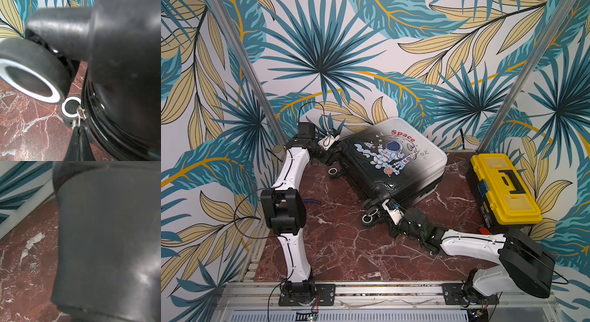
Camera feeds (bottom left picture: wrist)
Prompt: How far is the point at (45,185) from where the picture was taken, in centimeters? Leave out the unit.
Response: 37

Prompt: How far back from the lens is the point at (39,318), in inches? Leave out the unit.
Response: 11

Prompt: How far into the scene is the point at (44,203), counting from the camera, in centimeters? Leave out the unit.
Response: 35

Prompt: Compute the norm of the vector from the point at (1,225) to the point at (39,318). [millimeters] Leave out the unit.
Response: 165

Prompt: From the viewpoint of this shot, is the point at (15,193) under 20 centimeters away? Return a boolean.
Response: False

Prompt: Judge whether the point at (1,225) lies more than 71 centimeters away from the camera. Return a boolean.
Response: False

